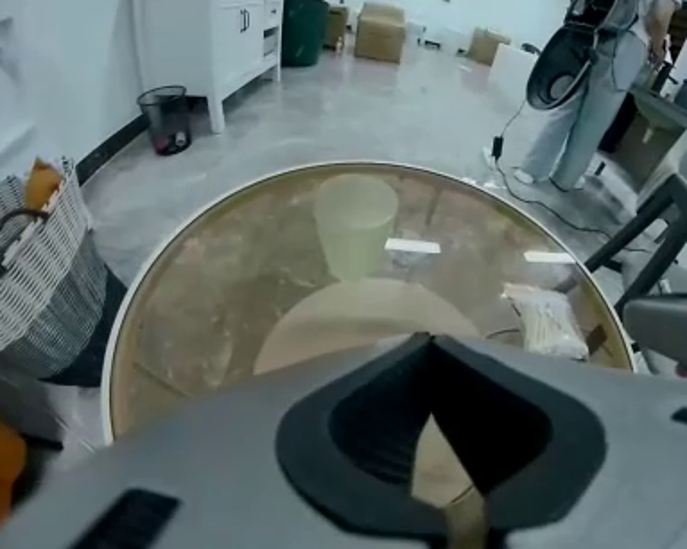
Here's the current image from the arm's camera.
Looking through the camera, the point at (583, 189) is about 123 centimetres away.
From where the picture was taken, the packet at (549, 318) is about 25 centimetres away.
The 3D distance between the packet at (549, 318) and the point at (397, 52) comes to 350 centimetres.
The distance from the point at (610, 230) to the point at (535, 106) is 84 centimetres.
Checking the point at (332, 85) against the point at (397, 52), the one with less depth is the point at (332, 85).
